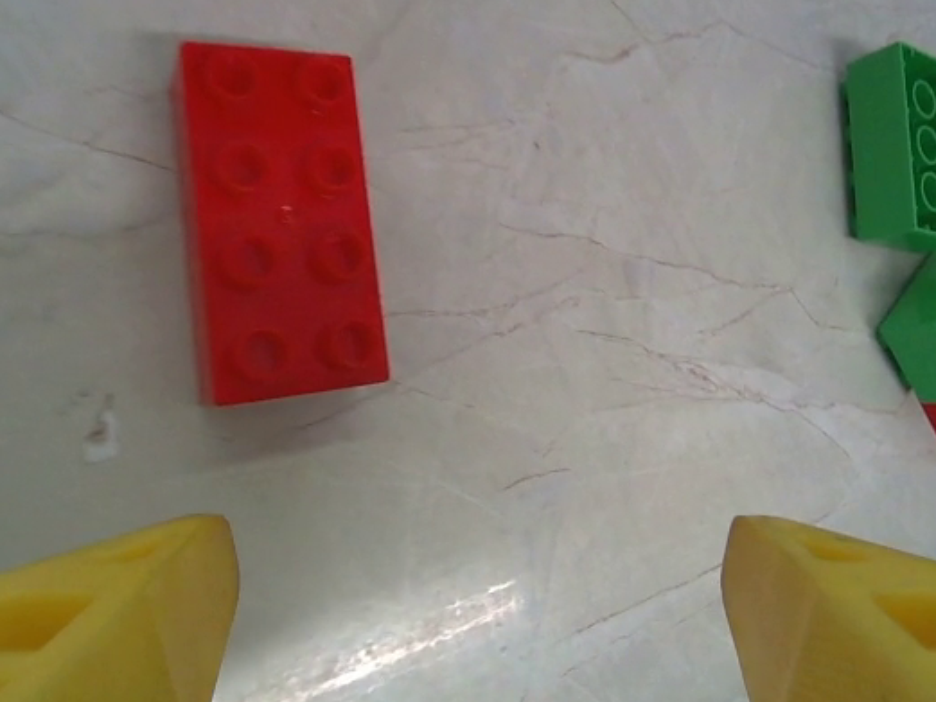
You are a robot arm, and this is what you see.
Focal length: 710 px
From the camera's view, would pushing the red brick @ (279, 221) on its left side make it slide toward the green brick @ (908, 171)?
yes
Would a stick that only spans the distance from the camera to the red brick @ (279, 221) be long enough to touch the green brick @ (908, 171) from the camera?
no
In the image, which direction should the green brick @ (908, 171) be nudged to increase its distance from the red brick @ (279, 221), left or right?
right
